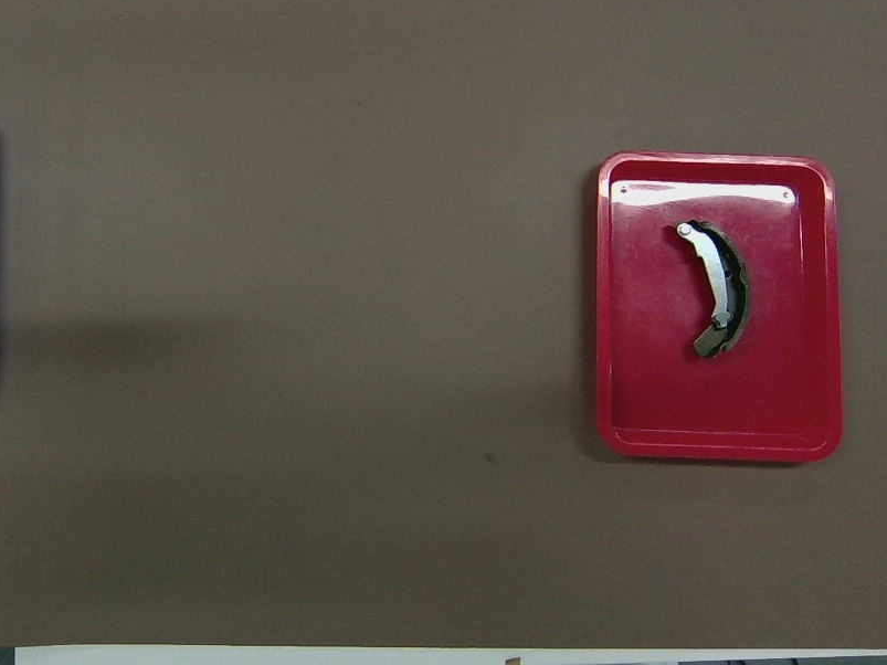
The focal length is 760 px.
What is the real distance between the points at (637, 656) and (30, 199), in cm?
83.7
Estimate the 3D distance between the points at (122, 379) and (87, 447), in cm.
8.3
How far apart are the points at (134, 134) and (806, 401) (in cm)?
81.2
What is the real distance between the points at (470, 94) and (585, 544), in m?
0.518
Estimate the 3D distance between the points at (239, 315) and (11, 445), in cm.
28.5
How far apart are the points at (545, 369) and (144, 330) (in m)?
0.451
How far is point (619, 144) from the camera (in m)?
0.873
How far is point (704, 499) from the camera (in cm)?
82.9
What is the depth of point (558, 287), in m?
0.851
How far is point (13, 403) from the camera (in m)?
0.838
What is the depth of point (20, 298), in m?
0.847
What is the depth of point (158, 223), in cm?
86.6
